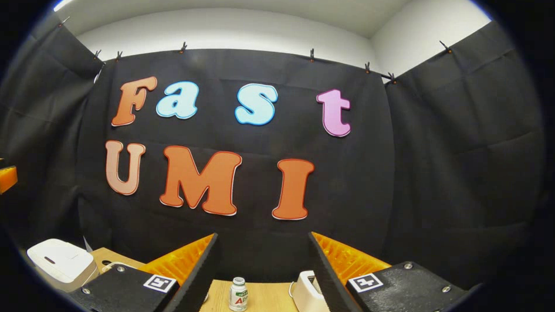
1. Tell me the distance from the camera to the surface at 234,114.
34.0 inches
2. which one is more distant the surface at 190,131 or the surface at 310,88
the surface at 310,88
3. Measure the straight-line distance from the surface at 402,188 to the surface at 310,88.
31.6 inches
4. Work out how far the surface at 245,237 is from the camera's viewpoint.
30.1 inches
